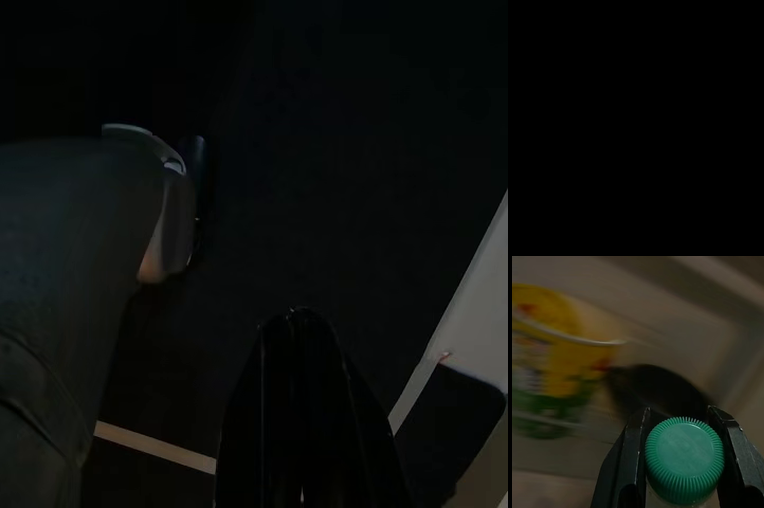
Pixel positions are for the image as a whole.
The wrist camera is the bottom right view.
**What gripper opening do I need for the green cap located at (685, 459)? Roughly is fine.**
About 1 inch.

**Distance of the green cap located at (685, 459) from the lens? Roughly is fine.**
About 3 inches.

